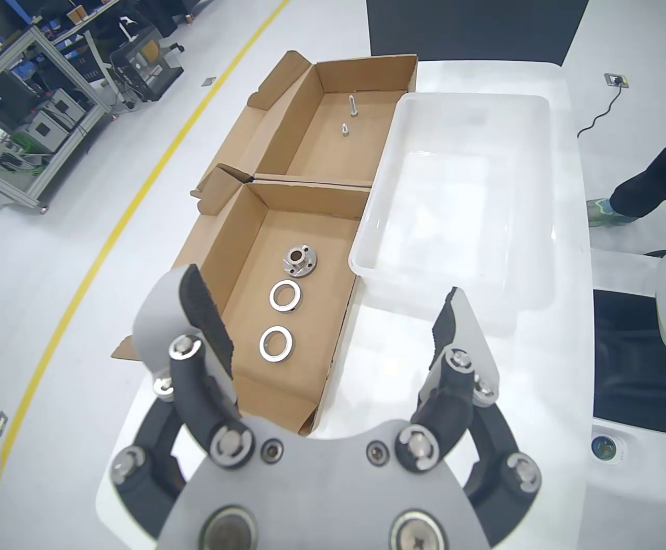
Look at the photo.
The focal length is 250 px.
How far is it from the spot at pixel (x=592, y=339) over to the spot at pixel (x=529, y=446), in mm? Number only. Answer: 144
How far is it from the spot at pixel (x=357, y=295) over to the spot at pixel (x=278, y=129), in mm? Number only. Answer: 342
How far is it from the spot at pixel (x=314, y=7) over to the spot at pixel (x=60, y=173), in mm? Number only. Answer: 3024
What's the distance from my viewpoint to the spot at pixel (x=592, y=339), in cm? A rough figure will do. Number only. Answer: 27
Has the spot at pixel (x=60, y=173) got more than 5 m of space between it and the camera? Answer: No.
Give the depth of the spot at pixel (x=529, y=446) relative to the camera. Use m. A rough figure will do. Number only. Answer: 0.25
